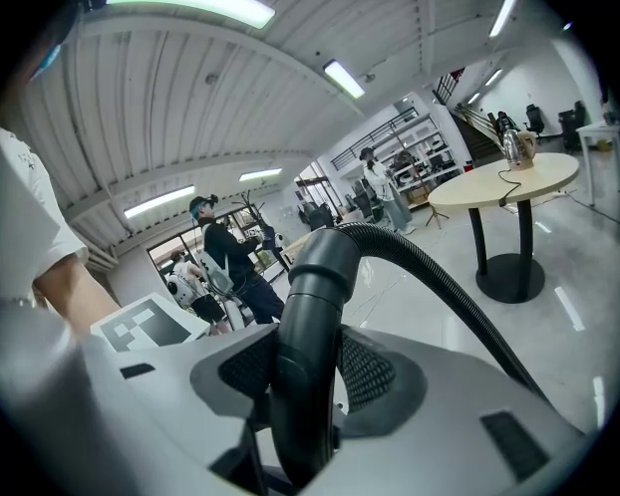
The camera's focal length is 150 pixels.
In terms of distance to the camera, which is greater: the point at [409, 177] or the hose at [320, 269]? Answer NOT_FOUND if you can't see it.
Answer: The point at [409, 177]
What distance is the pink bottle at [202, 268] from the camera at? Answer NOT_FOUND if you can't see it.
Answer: NOT_FOUND
